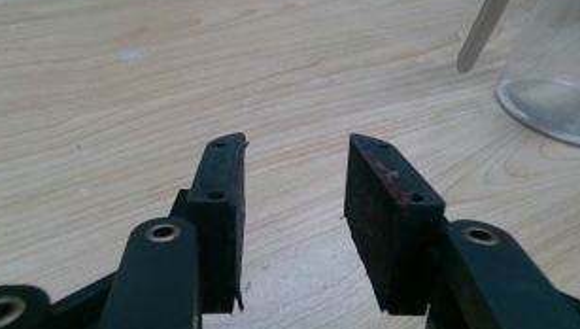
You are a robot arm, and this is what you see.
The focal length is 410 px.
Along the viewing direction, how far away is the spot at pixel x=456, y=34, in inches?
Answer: ~13.1 inches
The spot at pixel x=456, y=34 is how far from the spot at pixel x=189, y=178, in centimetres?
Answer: ~25.4 centimetres
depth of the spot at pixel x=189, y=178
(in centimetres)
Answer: ~18.7 centimetres
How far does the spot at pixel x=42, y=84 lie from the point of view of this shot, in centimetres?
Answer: ~22.9 centimetres
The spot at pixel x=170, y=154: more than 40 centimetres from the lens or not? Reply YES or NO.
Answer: NO
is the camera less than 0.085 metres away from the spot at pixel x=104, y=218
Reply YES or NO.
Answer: NO
